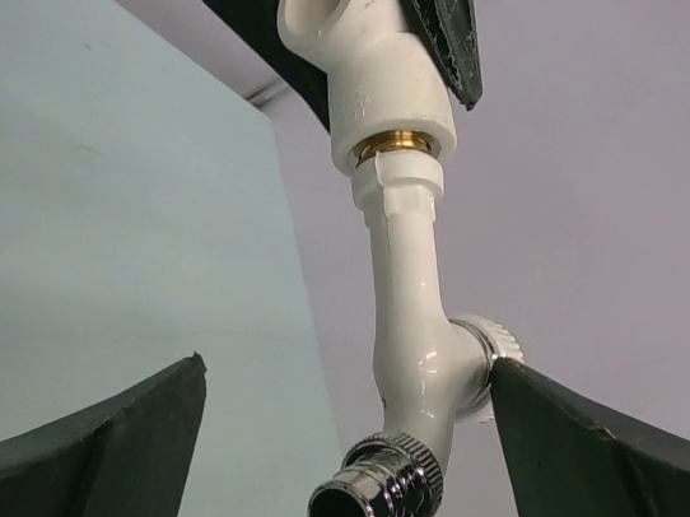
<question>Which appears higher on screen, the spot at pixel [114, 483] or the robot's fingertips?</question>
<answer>The robot's fingertips.</answer>
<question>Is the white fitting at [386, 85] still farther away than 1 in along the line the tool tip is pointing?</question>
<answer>Yes.</answer>
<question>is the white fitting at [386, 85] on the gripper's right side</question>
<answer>Yes.</answer>
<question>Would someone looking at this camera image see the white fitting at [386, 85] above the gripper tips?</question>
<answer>Yes.</answer>
